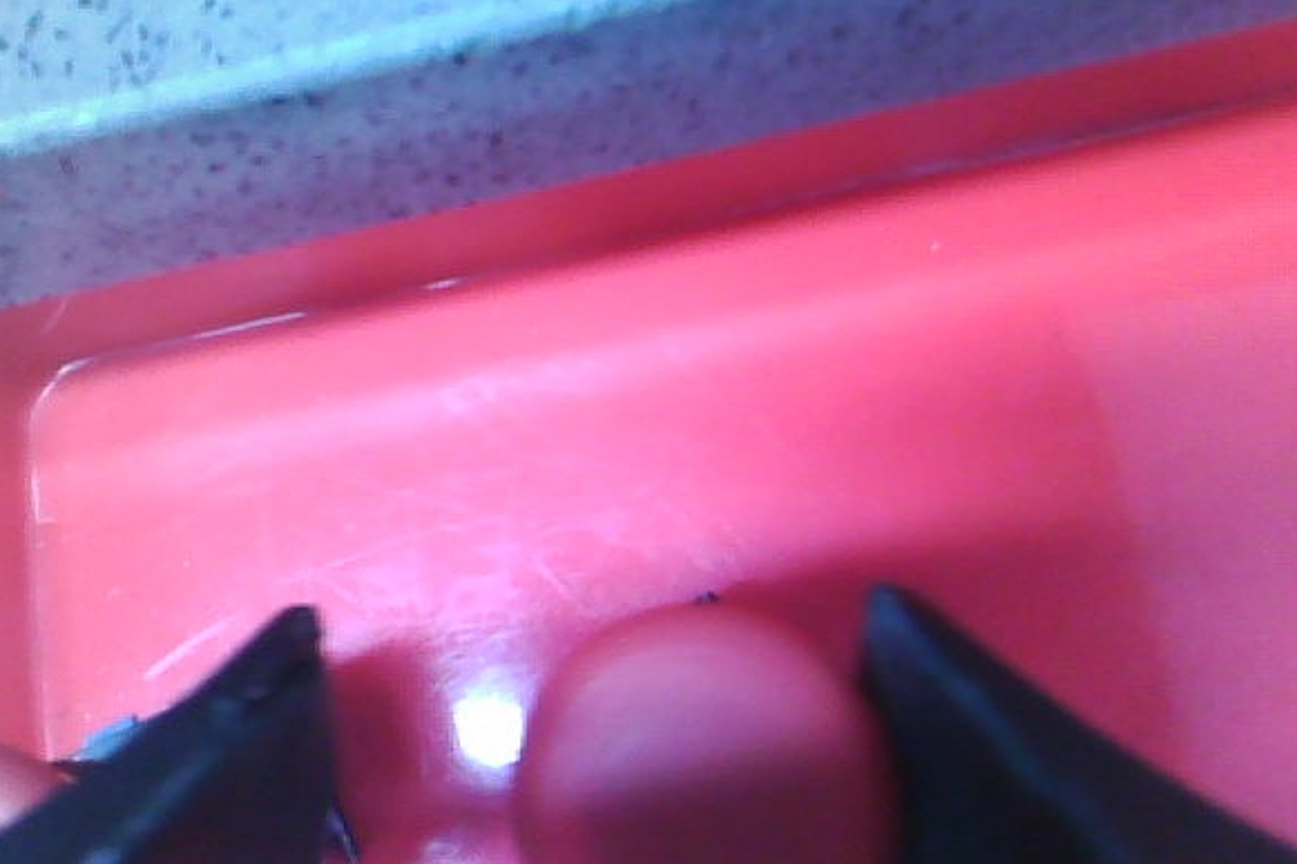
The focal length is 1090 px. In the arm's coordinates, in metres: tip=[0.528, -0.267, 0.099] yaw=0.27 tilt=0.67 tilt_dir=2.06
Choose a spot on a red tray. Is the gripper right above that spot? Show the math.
Red tray: pixel (661, 407)
Spot straight below the gripper: (608, 679)
Gap right in the image ≈ 0.000 m
Gap up in the image ≈ 0.047 m
Image right, in the arm's axes = (cos(yaw), sin(yaw)) = (cos(0.27), sin(0.27)) = (0.964, 0.267)
Image up, in the arm's axes = (-sin(yaw), cos(yaw)) = (-0.267, 0.964)
Move = gap right × image right + gap up × image up = 0.000 × (0.964, 0.267) + 0.047 × (-0.267, 0.964) = (-0.013, 0.045) m
New position = tip + move = (0.528, -0.267) + (-0.013, 0.045) = (0.515, -0.222) m
Length of the move = √((-0.013)² + 0.045²) = 0.047 m
Lined up (within 0.02 m)? 0.047 ≥ 0.02, so no
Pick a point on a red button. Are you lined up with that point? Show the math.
Red button: pixel (706, 778)
Spot straight below the gripper: (608, 679)
Gap right in the image ≈ 0.011 m
Gap up in the image ≈ -0.009 m
Image right, in the arm's axes = (cos(yaw), sin(yaw)) = (cos(0.27), sin(0.27)) = (0.964, 0.267)
Image up, in the arm's axes = (-sin(yaw), cos(yaw)) = (-0.267, 0.964)
Move = gap right × image right + gap up × image up = 0.011 × (0.964, 0.267) + (-0.009) × (-0.267, 0.964) = (0.013, -0.006) m
New position = tip + move = (0.528, -0.267) + (0.013, -0.006) = (0.541, -0.273) m
Length of the move = √(0.013² + (-0.006)²) = 0.014 m
Lined up (within 0.02 m)? 0.014 < 0.02, so yes
